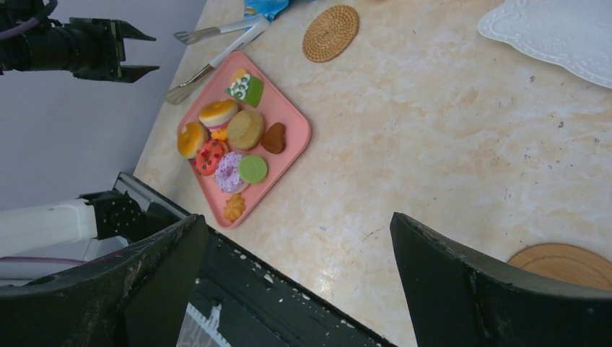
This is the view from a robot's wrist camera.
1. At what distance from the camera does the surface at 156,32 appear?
The distance from the camera to the surface at 156,32 is 76.5 centimetres.
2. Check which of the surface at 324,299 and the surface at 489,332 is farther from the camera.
When the surface at 324,299 and the surface at 489,332 are compared by camera distance, the farther is the surface at 324,299.
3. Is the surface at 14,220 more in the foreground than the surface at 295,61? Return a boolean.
true
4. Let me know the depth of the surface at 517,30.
The surface at 517,30 has a depth from the camera of 32.2 centimetres.
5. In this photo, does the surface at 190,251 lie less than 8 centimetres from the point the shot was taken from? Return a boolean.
false
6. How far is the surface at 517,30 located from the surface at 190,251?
From the surface at 517,30 to the surface at 190,251 it is 37.8 centimetres.
